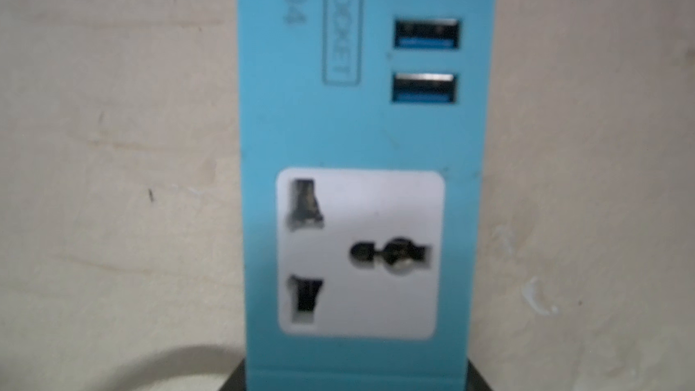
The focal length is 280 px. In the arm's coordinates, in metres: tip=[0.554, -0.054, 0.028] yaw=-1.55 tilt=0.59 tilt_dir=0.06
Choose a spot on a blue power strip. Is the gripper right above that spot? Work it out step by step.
Blue power strip: pixel (365, 28)
Where the gripper would land: (358, 341)
Gap right in the image ≈ 0.002 m
Gap up in the image ≈ 0.077 m
Image right, in the arm's axes = (cos(yaw), sin(yaw)) = (cos(-1.55), sin(-1.55)) = (0.021, -1.000)
Image up, in the arm's axes = (-sin(yaw), cos(yaw)) = (1.000, 0.021)
Move = gap right × image right + gap up × image up = 0.002 × (0.021, -1.000) + 0.077 × (1.000, 0.021) = (0.077, 0.000) m
Target = tip + move = (0.554, -0.054) + (0.077, 0.000) = (0.631, -0.054) m
Length of the move = √(0.077² + 0.000²) = 0.077 m
Lined up (within 0.02 m)? 0.077 ≥ 0.02, so no
